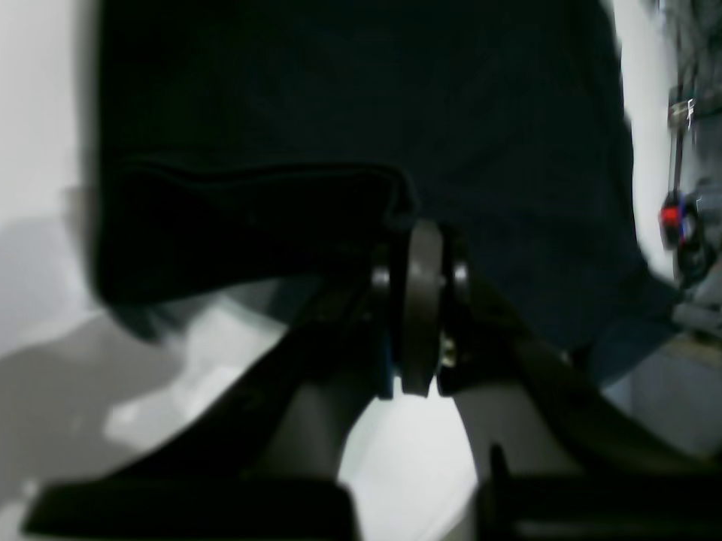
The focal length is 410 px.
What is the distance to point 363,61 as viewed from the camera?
229 millimetres

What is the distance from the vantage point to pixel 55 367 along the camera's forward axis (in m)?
0.163

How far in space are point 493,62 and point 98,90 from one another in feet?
0.873

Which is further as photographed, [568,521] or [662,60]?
[662,60]

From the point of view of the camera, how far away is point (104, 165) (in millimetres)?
164

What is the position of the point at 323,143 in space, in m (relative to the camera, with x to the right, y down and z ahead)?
(-0.018, -0.065, 0.214)

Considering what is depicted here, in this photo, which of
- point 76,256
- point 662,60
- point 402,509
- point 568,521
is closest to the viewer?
point 568,521

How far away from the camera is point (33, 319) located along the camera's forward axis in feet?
0.526

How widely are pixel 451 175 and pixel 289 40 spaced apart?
0.128 metres

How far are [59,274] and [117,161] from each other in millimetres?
47

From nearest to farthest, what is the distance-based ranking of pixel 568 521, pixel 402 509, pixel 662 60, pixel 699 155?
pixel 568 521 → pixel 402 509 → pixel 662 60 → pixel 699 155

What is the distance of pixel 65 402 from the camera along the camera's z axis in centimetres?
16.5

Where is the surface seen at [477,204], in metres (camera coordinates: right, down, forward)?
(0.086, -0.049, 0.291)

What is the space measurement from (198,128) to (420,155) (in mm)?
133

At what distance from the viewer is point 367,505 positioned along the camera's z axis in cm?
24.7

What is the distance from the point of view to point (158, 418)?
0.182 meters

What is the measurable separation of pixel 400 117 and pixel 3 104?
17.7 centimetres

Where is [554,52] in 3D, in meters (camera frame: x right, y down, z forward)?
(0.186, -0.209, 0.372)

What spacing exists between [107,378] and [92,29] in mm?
136

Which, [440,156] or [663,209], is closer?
[440,156]

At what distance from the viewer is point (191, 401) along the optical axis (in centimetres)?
19.0

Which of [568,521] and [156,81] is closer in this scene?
[568,521]

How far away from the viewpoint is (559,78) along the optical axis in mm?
374
